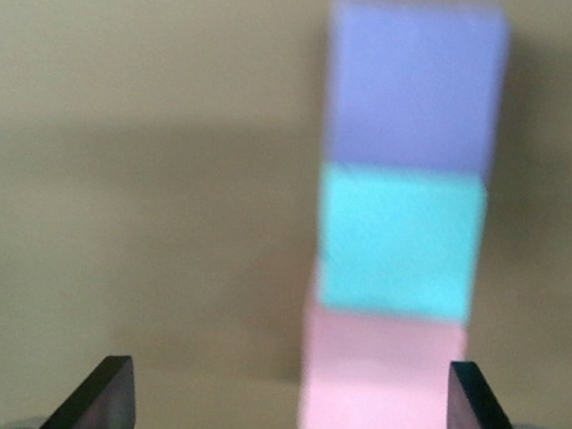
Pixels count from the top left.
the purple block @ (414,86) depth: 19 cm
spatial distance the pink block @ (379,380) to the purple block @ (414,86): 12 cm
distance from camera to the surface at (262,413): 32 cm
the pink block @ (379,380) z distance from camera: 23 cm
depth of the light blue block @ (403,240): 20 cm
